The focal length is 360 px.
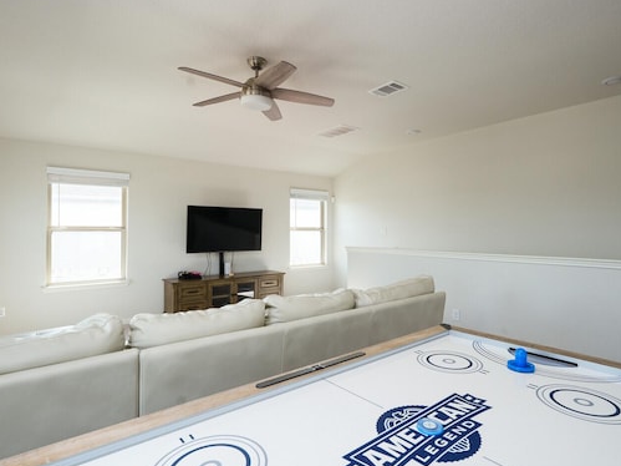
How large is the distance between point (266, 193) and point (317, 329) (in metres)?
4.49

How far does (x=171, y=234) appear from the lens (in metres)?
5.28

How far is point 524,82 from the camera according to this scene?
10.2 ft

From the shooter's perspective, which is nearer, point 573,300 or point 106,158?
point 573,300

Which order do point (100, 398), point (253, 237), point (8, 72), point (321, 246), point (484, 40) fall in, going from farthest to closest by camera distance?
point (321, 246)
point (253, 237)
point (8, 72)
point (484, 40)
point (100, 398)

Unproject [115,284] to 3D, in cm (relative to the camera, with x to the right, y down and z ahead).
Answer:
(-256, 68, 484)

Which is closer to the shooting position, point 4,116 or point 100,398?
point 100,398

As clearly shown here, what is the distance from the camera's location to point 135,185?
499 cm

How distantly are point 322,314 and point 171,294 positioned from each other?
342cm

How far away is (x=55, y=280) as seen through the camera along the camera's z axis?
14.9ft

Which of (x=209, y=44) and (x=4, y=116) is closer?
(x=209, y=44)

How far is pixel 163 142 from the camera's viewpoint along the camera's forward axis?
191 inches

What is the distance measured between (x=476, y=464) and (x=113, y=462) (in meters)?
0.84

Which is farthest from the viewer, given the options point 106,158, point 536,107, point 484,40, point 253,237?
point 253,237

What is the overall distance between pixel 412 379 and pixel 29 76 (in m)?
3.72

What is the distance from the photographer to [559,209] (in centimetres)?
387

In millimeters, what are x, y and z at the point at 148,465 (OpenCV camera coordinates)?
(-368, 532, 840)

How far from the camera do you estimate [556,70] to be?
2.86 m

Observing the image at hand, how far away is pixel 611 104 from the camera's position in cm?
345

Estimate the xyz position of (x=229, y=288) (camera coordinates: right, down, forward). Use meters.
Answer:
(-1.17, 0.81, 5.30)

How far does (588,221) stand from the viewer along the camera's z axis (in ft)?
12.0

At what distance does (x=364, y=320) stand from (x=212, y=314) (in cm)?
92

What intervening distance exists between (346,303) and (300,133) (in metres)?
3.28
